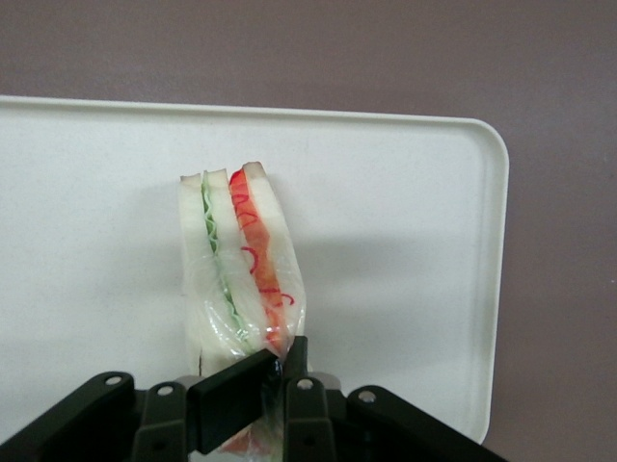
Find the cream tray and give the pixel. Don't guess: give N/A if it isn't shown. Answer: column 405, row 241
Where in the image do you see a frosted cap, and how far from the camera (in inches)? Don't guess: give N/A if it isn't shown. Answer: N/A
Point to the sandwich, then give the depth in inches. Don't guess: give N/A if it isn't shown. Answer: column 241, row 261, 6.3 inches
